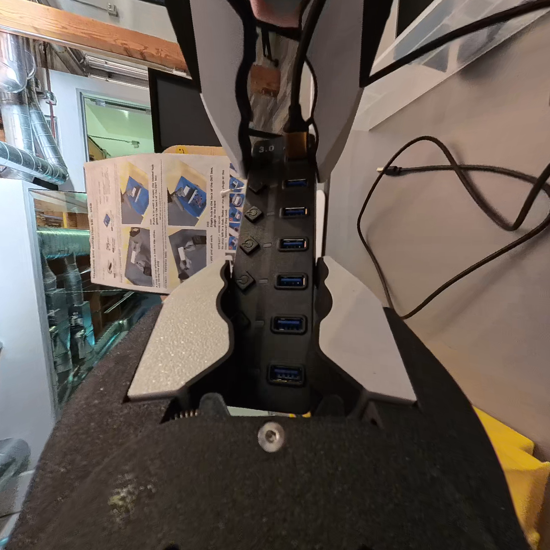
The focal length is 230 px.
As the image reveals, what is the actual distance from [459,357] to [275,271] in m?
0.258

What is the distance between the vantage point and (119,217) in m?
0.502

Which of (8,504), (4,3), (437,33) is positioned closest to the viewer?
(437,33)

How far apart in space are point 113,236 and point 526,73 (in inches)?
26.32

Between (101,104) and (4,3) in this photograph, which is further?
(101,104)

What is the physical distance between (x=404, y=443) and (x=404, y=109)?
40.2 centimetres

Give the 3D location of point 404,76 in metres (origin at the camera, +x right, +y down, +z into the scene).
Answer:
(0.141, -0.218, 0.252)

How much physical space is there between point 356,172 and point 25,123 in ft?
12.379

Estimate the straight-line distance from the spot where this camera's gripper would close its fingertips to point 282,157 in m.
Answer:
0.073

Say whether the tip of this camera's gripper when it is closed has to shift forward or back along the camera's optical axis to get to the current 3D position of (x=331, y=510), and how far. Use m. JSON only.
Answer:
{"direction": "back", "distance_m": 0.104}

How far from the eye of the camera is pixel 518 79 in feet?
0.672

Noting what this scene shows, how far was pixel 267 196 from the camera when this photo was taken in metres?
0.145

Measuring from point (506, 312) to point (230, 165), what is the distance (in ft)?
1.505

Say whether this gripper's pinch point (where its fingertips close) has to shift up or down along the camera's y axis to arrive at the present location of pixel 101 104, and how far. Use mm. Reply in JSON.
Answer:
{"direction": "up", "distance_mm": 2443}

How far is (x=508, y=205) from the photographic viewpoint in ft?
0.698

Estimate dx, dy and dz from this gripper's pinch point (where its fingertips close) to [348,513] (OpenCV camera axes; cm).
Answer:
(1.4, 5.0, -10.4)

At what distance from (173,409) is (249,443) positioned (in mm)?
25

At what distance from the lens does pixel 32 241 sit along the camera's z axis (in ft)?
7.093

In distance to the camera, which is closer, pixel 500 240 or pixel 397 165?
pixel 500 240

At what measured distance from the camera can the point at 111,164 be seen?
0.493 meters

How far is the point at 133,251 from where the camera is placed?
49.9 cm

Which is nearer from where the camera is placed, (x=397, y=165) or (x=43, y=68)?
(x=397, y=165)

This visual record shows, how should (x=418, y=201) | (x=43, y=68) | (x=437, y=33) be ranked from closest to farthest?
(x=437, y=33) → (x=418, y=201) → (x=43, y=68)

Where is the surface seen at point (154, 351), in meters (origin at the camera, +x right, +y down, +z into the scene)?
(-0.037, 0.024, 0.071)

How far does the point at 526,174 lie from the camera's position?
0.658ft

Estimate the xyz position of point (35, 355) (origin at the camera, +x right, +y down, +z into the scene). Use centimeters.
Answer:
(-235.4, 79.3, 227.0)

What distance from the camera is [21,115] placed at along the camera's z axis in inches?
96.21
